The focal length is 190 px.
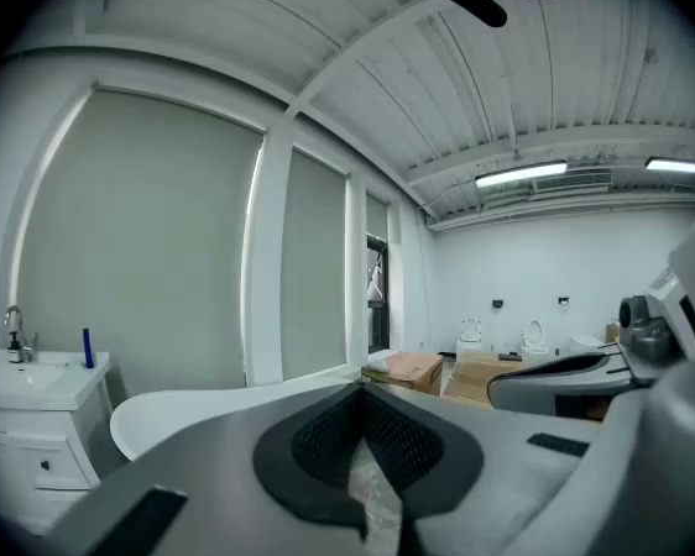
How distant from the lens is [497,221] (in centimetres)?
272.0

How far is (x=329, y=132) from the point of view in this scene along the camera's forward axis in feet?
5.556

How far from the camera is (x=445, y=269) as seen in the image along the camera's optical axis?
10.833 feet

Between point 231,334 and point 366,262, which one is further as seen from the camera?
point 366,262

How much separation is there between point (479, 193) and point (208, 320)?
12.715ft

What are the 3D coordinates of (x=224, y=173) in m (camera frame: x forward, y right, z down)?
(1.163, -0.901, -0.774)

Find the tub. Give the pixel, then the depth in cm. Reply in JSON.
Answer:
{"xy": [202, 409], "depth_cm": 73.0}

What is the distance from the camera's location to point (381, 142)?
194.3 centimetres

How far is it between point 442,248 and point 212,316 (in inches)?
144.41

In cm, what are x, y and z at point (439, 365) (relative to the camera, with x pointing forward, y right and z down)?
(148.4, 83.8, 79.3)

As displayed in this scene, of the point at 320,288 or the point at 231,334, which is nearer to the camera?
the point at 231,334

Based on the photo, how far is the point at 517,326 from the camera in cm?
238.7

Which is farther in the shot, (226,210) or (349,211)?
(349,211)

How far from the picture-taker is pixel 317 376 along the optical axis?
1518 millimetres

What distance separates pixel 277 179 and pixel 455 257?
3.208m

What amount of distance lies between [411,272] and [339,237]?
1.251 meters

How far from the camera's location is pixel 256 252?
46.08 inches

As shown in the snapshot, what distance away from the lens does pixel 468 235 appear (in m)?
3.103
